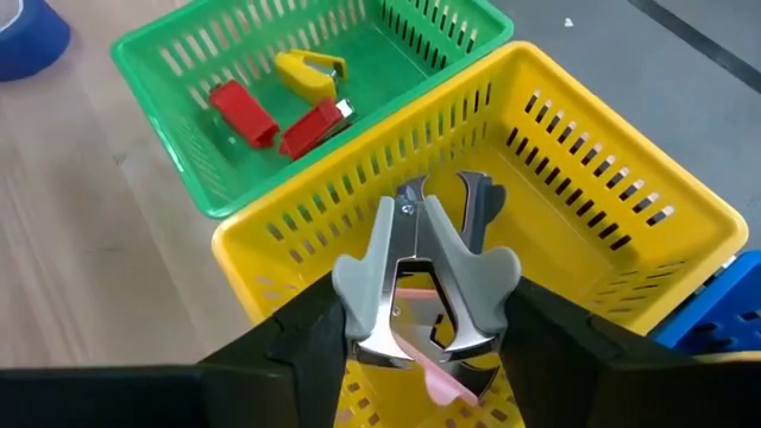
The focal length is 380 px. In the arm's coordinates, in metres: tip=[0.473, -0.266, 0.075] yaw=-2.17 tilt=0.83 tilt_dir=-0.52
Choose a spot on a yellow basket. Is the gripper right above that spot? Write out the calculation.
Yellow basket: pixel (620, 231)
Going straight down, the gripper lands at: (425, 279)
Error right in the picture ≈ 0.086 m
Error up in the picture ≈ 0.035 m
Picture right, in the arm's axes = (cos(yaw), sin(yaw)) = (cos(-2.17), sin(-2.17)) = (-0.564, -0.826)
Picture up, in the arm's axes = (-sin(yaw), cos(yaw)) = (0.826, -0.564)
Move = error right · picture right + error up · picture up = 0.086 · (-0.564, -0.826) + 0.035 · (0.826, -0.564) = (-0.020, -0.091) m
Goal = tip + move = (0.473, -0.266) + (-0.020, -0.091) = (0.453, -0.357) m
Length of the move = √((-0.020)² + (-0.091)²) = 0.093 m
Lined up (within 0.02 m)? 0.093 ≥ 0.02, so no
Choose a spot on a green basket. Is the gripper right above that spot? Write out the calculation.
Green basket: pixel (408, 42)
Going straight down, the gripper lands at: (425, 279)
Error right in the picture ≈ -0.003 m
Error up in the picture ≈ 0.162 m
Picture right, in the arm's axes = (cos(yaw), sin(yaw)) = (cos(-2.17), sin(-2.17)) = (-0.564, -0.826)
Picture up, in the arm's axes = (-sin(yaw), cos(yaw)) = (0.826, -0.564)
Move = error right · picture right + error up · picture up = -0.003 · (-0.564, -0.826) + 0.162 · (0.826, -0.564) = (0.136, -0.089) m
Goal = tip + move = (0.473, -0.266) + (0.136, -0.089) = (0.609, -0.355) m
Length of the move = √(0.136² + (-0.089)²) = 0.163 m
Lined up (within 0.02 m)? 0.163 ≥ 0.02, so no
